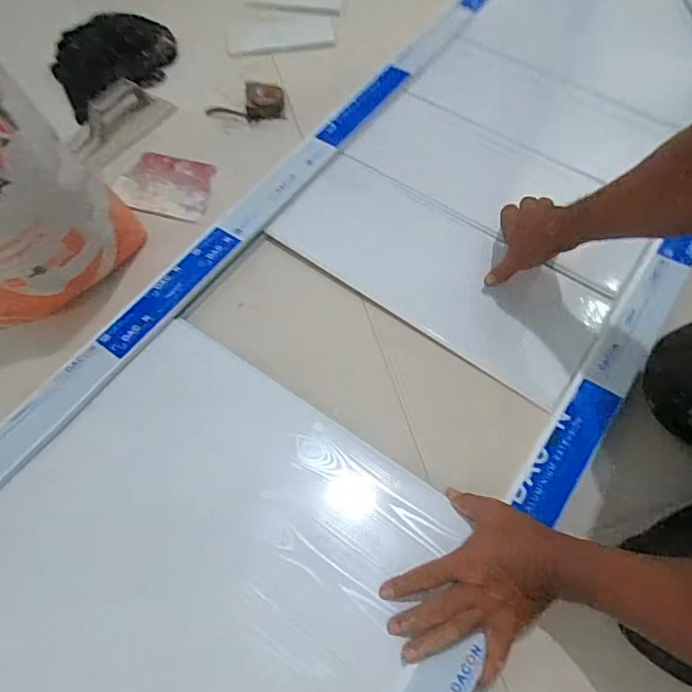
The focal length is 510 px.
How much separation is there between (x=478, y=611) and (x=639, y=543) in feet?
0.56

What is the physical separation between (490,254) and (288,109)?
1.503 ft

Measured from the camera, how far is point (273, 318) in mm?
744

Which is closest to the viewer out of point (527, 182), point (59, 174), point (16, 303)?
point (59, 174)

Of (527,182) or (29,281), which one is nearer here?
(29,281)

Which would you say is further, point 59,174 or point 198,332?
point 198,332

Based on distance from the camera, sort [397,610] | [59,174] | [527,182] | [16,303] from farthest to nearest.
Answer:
[527,182] > [16,303] > [59,174] > [397,610]

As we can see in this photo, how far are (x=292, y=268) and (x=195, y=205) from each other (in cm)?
21.7

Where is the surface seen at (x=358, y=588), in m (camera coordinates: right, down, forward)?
(0.013, 0.259, 0.546)

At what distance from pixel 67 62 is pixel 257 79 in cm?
35.1

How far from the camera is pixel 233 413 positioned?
62.7cm

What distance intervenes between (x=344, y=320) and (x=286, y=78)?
59.5 centimetres

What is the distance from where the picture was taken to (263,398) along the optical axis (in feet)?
2.12

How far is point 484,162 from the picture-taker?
892mm

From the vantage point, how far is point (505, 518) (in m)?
0.53

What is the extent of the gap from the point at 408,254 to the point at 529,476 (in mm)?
381

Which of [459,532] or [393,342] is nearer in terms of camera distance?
[459,532]

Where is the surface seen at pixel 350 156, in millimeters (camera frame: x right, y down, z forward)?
(8, -320, 861)

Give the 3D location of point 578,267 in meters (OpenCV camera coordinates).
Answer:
(0.348, -0.117, 0.764)

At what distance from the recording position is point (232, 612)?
0.54m

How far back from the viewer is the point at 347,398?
2.378 feet

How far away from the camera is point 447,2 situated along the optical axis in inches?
45.41

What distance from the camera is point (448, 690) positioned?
0.49 m
